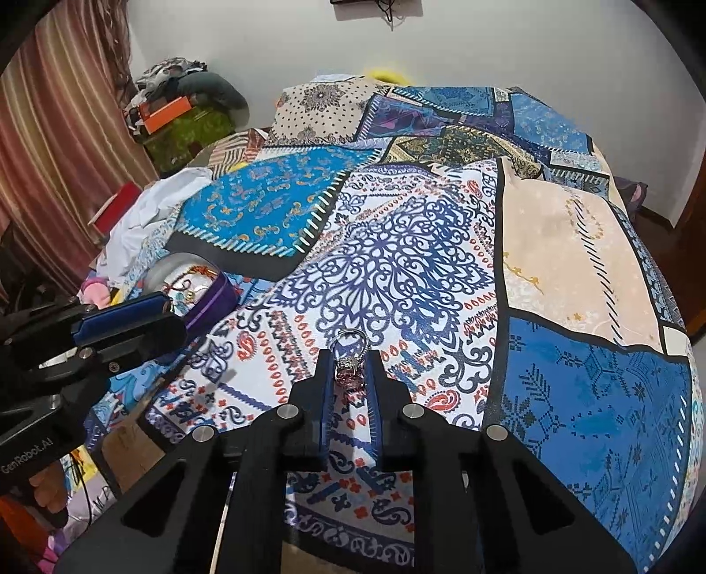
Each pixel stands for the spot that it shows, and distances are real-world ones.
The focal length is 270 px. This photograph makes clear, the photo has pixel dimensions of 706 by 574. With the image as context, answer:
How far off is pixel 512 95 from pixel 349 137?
46.7 centimetres

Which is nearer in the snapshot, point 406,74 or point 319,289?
point 319,289

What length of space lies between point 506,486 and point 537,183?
0.289 m

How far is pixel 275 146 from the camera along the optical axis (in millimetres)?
537

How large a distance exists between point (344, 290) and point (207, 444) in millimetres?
107

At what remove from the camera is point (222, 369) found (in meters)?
0.143

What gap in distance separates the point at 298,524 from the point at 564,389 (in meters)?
0.136

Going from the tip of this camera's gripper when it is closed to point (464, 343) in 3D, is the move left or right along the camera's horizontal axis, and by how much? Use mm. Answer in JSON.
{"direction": "right", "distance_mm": 57}

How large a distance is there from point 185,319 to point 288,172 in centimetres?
24.5

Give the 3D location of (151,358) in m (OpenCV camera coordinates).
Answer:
(-0.084, 0.029, 0.094)

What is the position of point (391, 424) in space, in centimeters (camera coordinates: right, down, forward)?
(1.4, 4.0, 7.5)

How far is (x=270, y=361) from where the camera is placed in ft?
0.458

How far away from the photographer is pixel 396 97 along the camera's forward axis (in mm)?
516

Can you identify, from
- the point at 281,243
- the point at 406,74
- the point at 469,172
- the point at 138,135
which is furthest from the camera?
the point at 138,135

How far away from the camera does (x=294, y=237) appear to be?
25.5 centimetres

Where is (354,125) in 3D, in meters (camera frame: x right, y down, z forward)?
(0.023, -0.351, 0.497)

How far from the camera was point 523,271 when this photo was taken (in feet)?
0.498

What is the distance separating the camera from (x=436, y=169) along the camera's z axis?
271 mm

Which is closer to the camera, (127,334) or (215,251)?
(127,334)

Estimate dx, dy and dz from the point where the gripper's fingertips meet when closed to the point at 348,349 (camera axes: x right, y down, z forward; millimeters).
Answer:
(1, -8, 4)

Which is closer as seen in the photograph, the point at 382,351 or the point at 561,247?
the point at 382,351

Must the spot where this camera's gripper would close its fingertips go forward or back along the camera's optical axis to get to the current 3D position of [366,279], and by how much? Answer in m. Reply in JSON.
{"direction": "forward", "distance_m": 0.020}

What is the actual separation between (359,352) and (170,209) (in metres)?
0.776

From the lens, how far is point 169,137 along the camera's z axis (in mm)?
1130

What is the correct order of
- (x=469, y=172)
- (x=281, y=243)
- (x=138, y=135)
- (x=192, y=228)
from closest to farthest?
(x=469, y=172) < (x=281, y=243) < (x=192, y=228) < (x=138, y=135)

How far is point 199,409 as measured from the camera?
4.80 inches

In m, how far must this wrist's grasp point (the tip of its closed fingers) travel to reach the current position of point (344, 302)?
0.036
